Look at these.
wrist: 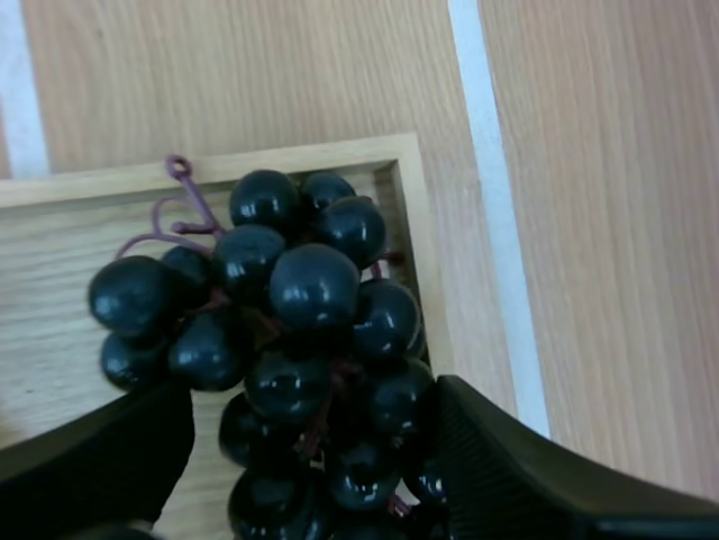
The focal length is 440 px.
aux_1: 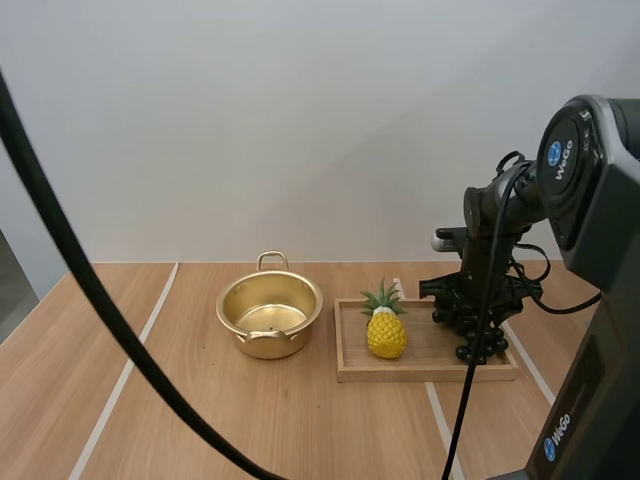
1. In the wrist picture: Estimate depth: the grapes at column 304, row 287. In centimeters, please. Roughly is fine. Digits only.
9
